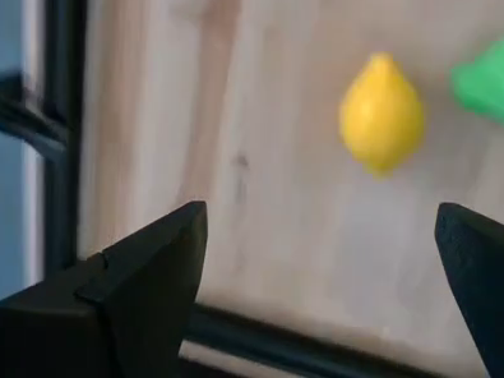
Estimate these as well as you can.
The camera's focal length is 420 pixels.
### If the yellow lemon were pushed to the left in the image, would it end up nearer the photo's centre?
Yes

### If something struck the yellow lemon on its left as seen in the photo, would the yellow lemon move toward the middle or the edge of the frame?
The edge

